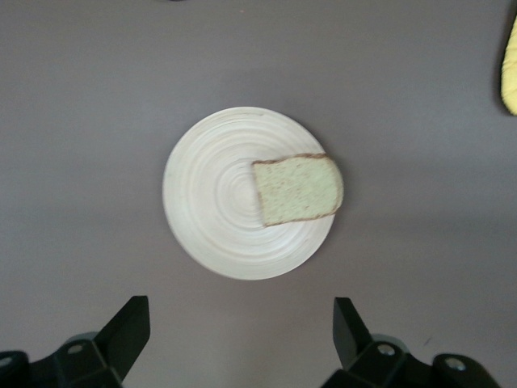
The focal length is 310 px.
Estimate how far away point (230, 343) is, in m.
0.639
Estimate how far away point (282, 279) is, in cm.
60.4
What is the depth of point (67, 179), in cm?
62.1
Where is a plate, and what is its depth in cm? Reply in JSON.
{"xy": [211, 197], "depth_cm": 57.8}
